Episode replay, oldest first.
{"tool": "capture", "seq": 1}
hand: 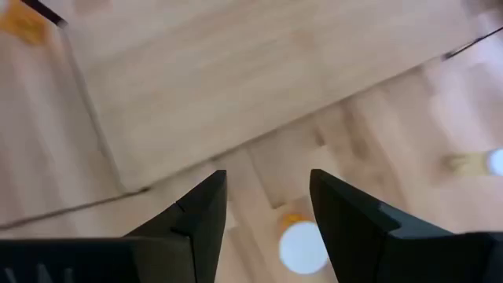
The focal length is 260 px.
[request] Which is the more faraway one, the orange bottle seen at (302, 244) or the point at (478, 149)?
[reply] the point at (478, 149)
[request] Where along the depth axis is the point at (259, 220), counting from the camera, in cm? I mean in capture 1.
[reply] 29cm, roughly.
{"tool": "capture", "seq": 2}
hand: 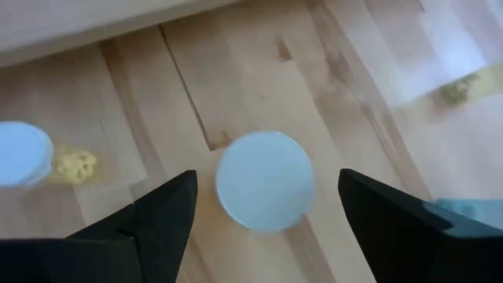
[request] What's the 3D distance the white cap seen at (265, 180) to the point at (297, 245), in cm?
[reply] Close to 9cm.
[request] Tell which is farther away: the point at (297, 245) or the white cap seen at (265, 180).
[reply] The point at (297, 245) is further.
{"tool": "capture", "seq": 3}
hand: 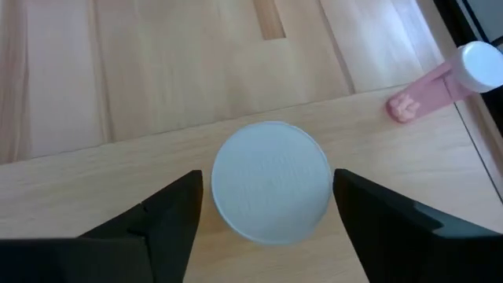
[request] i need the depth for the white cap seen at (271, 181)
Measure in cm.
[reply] I'd estimate 10cm.
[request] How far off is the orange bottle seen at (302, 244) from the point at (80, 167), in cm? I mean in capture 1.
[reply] 27cm
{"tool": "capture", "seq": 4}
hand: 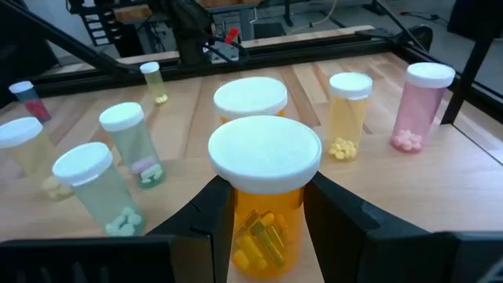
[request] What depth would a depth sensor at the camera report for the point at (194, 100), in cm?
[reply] Estimated at 40cm.
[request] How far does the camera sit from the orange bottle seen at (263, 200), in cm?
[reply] 10cm, roughly.
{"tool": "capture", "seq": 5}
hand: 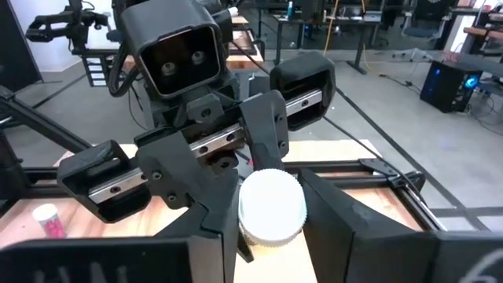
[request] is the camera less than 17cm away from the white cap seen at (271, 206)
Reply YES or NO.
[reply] YES.
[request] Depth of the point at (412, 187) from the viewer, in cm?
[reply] It's 48cm away.
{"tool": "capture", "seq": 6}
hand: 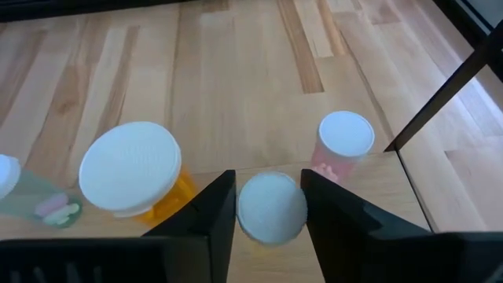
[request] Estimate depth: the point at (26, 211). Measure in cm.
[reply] It's 14cm away.
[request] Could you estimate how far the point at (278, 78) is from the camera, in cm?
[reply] Somewhere near 29cm.
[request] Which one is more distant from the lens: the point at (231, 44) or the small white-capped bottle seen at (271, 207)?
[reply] The point at (231, 44) is the farther one.
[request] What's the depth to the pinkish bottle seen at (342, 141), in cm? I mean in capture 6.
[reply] Roughly 12cm from the viewpoint.
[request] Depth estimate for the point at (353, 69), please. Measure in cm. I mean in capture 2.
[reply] The depth is 21cm.
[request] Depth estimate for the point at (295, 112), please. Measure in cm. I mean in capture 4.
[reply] 34cm from the camera.
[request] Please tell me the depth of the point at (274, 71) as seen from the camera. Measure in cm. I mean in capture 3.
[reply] I'd say 23cm.
